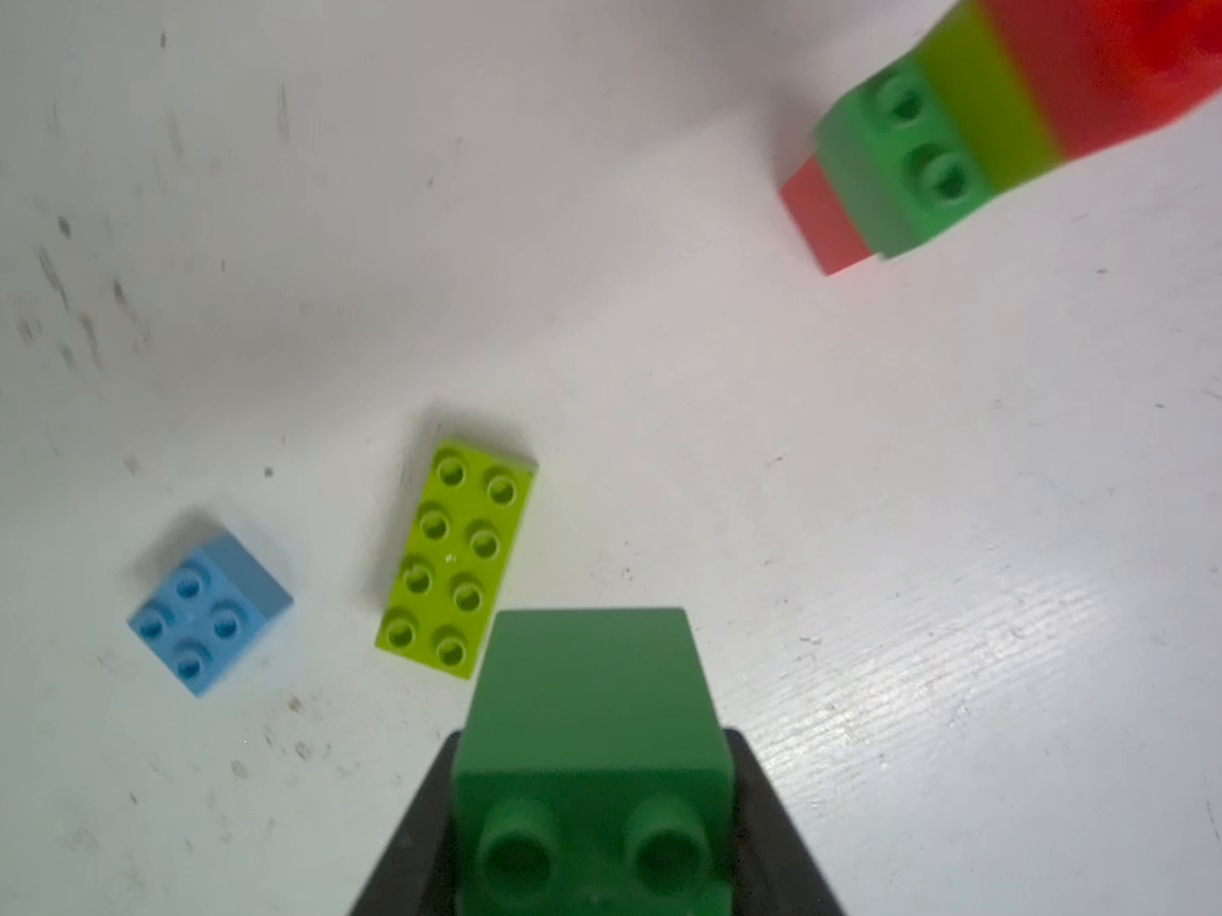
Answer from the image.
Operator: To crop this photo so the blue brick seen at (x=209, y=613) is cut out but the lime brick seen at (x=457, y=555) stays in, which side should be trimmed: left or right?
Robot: Left
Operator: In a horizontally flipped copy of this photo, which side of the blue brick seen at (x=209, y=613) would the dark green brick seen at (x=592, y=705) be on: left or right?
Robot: Left
